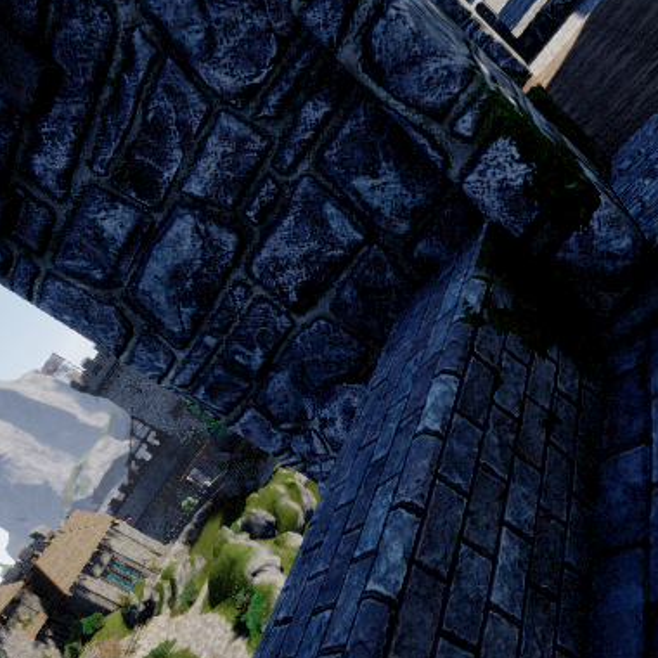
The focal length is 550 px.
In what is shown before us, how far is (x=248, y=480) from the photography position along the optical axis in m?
47.8

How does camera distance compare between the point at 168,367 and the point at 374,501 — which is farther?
the point at 168,367

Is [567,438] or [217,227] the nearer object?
[567,438]

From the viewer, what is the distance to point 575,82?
7.86 meters

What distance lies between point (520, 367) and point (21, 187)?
3691mm

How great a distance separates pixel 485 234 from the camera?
3.45m

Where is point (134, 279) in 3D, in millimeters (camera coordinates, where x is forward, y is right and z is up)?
(4483, -1495, 339)

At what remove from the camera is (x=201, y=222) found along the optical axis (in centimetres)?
414

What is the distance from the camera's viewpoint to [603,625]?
2096mm

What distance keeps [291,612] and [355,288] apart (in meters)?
2.40

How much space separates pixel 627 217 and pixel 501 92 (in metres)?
1.12

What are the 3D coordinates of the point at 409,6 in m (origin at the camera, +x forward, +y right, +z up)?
(3.39, 0.46, 1.74)

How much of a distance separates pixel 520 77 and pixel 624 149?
5897mm

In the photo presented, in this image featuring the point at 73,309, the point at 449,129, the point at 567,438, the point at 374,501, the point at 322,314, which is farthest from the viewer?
the point at 73,309

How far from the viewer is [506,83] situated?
4.36 meters

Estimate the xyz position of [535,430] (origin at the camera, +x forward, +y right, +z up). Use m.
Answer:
(2.68, 1.04, -0.52)

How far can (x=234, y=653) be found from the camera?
970 inches

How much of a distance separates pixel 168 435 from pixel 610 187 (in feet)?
233

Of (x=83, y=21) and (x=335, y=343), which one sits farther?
(x=335, y=343)

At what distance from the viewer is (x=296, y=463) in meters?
5.18

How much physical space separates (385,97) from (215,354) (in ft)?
7.77

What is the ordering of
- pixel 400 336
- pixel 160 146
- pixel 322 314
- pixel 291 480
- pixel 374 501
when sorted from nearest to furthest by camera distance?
pixel 374 501, pixel 400 336, pixel 160 146, pixel 322 314, pixel 291 480

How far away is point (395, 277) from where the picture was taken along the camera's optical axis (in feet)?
13.2
